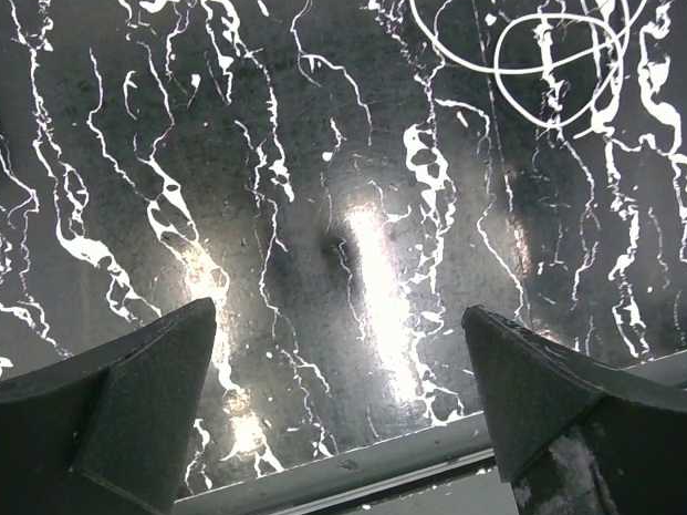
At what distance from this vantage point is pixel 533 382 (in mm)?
99

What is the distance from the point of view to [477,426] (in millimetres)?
306

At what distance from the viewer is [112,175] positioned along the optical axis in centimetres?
26.0

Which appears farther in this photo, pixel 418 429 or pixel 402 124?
pixel 418 429

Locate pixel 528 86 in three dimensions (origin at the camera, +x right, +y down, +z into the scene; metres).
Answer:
(0.121, -0.112, 0.281)

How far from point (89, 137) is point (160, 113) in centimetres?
4.5

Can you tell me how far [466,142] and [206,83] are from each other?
0.167 meters

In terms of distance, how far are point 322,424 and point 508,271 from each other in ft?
0.536

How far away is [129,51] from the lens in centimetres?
25.4

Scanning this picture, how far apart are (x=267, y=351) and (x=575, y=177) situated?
9.38 inches

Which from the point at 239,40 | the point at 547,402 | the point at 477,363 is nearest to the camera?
the point at 547,402

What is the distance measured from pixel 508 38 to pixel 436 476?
303 millimetres

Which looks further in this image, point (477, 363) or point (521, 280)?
point (521, 280)

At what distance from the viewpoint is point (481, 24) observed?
0.897 feet

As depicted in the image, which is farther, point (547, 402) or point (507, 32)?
point (507, 32)

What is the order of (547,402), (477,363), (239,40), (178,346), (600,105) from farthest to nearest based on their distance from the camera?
(600,105)
(239,40)
(477,363)
(178,346)
(547,402)

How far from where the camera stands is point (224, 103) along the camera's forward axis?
26.3cm

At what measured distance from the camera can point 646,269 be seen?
304mm

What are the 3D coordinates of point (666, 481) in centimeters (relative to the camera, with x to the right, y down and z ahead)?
(4.6, 3.2, 6.1)

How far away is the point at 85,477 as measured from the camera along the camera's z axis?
0.073 metres

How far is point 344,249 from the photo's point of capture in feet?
0.917

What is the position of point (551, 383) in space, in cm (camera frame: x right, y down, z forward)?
(4.4, 2.7, 9.1)

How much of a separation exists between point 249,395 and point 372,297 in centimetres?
10.4
